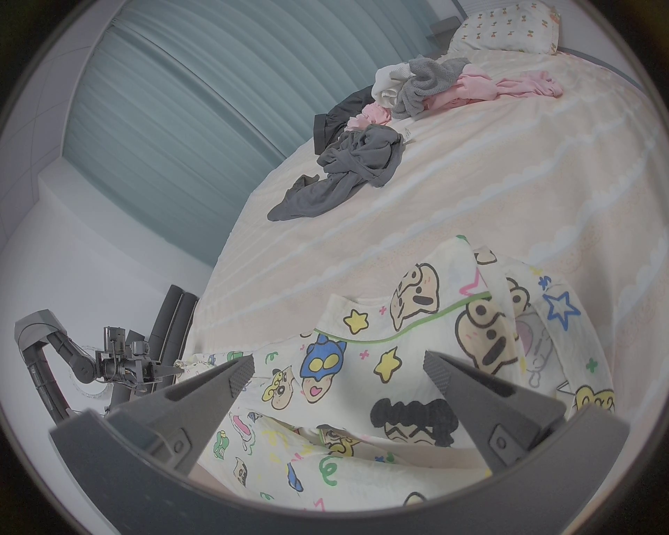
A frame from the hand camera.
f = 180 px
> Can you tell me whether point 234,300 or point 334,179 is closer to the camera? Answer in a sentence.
Comparing point 234,300 with point 334,179, the nearer to the camera is point 334,179.
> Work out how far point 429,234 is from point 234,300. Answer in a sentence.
The distance separating point 429,234 and point 234,300 is roughly 40.8 centimetres.
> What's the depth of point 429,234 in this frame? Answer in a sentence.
Along the camera's viewing axis, point 429,234 is 15.7 centimetres out.
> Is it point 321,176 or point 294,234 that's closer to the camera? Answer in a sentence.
Looking at point 321,176 and point 294,234, the camera sits closer to point 294,234.
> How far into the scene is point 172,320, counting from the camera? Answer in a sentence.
Along the camera's viewing axis, point 172,320 is 141.0 centimetres out.
